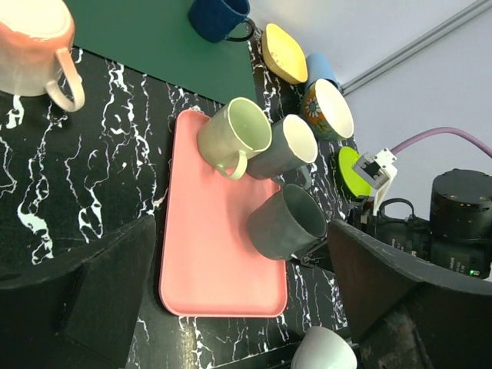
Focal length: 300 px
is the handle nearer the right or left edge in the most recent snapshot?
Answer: left
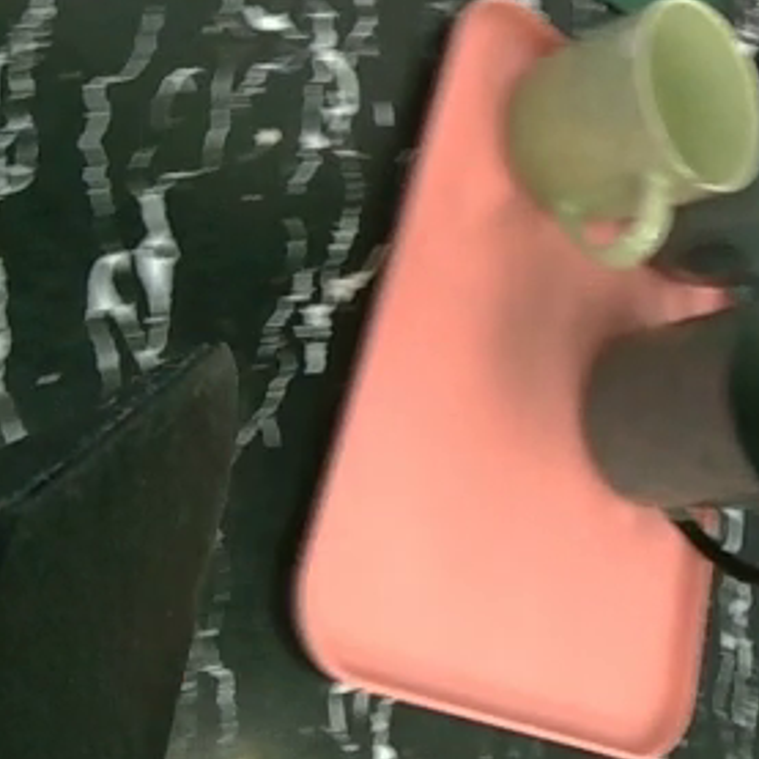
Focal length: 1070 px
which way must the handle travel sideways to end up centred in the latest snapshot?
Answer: left
